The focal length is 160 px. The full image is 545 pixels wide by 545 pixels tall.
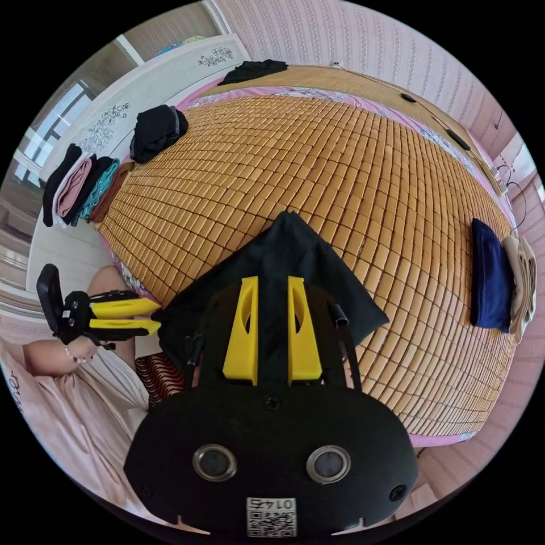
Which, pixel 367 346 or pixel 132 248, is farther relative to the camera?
pixel 132 248

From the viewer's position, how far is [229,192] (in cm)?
37.7

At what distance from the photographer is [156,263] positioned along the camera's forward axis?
1.248ft

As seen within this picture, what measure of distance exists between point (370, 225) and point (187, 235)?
449 mm

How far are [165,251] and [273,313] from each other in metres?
0.34

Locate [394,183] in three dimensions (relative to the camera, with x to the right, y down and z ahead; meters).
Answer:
(0.330, -0.254, 0.305)

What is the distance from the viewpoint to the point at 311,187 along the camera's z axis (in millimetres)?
343

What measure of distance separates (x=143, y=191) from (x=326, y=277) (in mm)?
755

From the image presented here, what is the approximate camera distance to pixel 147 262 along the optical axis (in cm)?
38.6

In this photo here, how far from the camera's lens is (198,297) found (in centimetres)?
32.5

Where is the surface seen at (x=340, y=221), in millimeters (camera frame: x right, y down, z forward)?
(146, -122, 312)

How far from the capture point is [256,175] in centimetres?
37.8

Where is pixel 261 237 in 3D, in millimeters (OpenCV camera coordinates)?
(-23, -83, 319)

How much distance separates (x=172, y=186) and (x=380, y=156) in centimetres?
67.7

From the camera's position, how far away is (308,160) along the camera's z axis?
362mm

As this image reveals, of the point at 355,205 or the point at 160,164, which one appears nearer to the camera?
the point at 355,205

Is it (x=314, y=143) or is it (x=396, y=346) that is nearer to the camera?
(x=396, y=346)

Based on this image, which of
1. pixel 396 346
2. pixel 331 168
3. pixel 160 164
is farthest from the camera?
pixel 160 164

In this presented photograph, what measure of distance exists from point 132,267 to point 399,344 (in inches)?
29.74

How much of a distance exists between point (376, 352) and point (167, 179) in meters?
0.81

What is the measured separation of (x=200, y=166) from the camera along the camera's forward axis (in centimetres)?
42.7

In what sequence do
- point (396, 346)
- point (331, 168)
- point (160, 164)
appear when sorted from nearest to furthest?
point (396, 346) < point (331, 168) < point (160, 164)

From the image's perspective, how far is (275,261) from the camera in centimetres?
30.8
